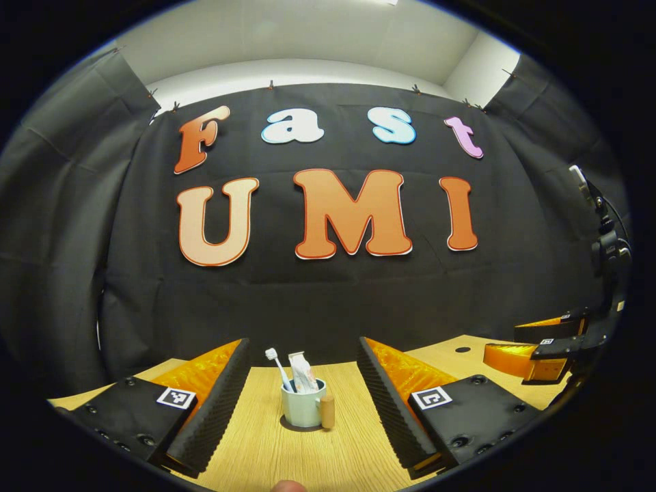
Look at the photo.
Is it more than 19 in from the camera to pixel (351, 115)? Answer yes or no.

Yes

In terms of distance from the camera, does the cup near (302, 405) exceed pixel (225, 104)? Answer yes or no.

No

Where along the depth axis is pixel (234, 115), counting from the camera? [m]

0.705 m from the camera.

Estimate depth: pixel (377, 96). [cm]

It's 80.4 cm away.

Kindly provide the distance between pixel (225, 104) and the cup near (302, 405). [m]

My estimate is 1.204 m.

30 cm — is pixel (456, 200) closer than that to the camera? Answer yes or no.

No

